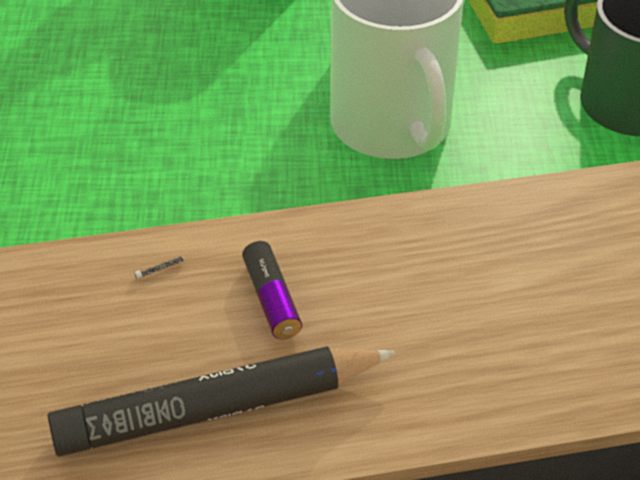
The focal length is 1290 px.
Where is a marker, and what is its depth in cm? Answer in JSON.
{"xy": [206, 397], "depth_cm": 53.3}
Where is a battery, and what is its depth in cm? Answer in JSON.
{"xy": [271, 290], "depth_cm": 57.8}
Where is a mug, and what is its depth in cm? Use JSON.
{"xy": [393, 74], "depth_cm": 84.4}
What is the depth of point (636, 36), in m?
0.943
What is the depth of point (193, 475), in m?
0.527
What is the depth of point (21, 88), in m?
0.951
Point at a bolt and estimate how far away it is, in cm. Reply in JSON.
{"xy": [157, 268], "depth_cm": 60.2}
